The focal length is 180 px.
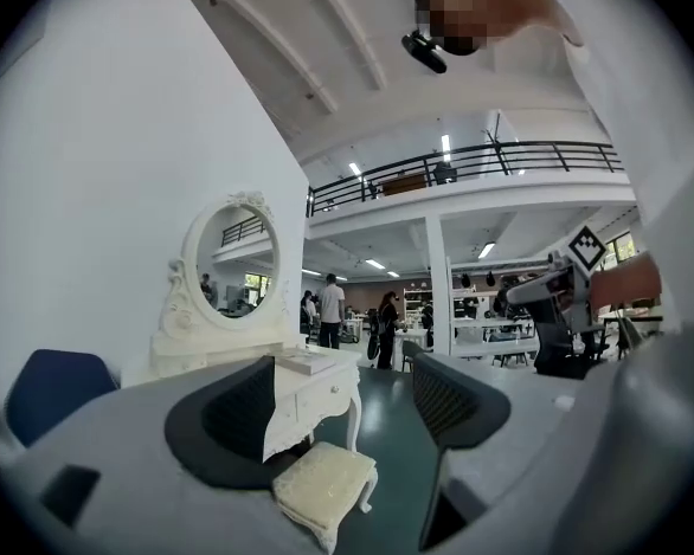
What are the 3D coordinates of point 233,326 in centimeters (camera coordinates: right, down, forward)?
(-52.5, 23.0, 73.9)

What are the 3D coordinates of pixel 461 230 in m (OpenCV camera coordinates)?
(2.467, -1.007, 3.386)

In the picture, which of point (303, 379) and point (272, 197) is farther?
point (272, 197)

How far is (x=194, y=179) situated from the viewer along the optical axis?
0.573 m

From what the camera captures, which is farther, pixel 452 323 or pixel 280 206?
pixel 452 323

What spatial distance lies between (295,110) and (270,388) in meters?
6.028

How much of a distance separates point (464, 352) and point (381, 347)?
56.77 inches

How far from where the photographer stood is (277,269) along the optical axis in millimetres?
1010

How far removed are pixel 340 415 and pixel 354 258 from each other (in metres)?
4.500

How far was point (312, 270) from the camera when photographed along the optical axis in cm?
600.4

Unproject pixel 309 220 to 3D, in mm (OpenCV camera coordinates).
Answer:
(-831, -1264, 3802)

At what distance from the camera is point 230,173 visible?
72.9 centimetres

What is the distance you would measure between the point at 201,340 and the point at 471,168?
474.7cm

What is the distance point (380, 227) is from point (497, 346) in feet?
9.865

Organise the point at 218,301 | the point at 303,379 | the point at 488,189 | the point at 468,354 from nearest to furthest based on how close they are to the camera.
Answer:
the point at 303,379, the point at 218,301, the point at 488,189, the point at 468,354

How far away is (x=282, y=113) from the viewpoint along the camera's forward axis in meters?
3.690

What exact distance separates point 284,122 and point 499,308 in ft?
22.495

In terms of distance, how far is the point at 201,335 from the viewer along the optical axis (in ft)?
1.972

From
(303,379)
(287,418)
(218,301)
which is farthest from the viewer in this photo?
(218,301)

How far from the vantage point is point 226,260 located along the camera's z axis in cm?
75.4

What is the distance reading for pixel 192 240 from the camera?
59.2 cm

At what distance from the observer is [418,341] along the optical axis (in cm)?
318.1

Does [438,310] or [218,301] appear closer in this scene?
[218,301]
